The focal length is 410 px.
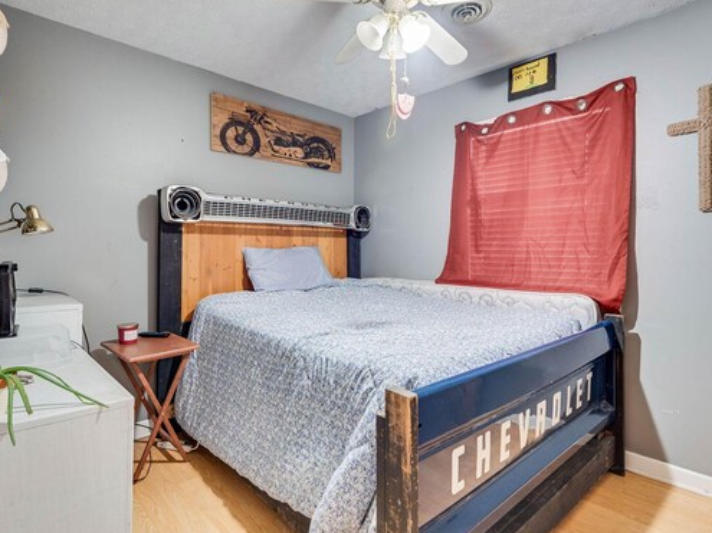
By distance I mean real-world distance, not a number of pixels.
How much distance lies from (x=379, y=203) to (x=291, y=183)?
0.79 meters

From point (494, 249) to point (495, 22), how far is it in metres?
1.34

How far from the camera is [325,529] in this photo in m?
1.19

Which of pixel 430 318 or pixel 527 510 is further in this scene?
pixel 430 318

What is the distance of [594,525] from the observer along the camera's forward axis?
5.64 feet

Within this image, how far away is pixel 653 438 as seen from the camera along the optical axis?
213 cm

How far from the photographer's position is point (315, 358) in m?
1.48

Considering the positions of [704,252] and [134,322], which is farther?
[134,322]

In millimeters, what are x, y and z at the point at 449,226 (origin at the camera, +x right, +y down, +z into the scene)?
(702, -305, 3051)

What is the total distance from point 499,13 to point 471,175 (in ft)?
3.38

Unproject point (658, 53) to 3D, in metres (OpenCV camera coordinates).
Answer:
(1.59, -1.12, 2.10)

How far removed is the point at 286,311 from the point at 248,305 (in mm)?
285

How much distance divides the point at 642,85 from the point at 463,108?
111 centimetres

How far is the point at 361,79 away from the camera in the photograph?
9.70 ft

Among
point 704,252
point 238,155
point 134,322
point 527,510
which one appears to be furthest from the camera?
point 238,155

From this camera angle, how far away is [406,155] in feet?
11.1

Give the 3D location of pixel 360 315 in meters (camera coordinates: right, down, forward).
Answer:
(0.02, 0.25, 2.14)

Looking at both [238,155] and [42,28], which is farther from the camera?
[238,155]

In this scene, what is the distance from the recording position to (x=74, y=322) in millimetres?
1921

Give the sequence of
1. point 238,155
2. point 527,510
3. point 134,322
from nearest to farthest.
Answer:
1. point 527,510
2. point 134,322
3. point 238,155

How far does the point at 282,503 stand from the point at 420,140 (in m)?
2.68

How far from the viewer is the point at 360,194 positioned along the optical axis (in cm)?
381

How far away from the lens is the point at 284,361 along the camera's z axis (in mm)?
1639
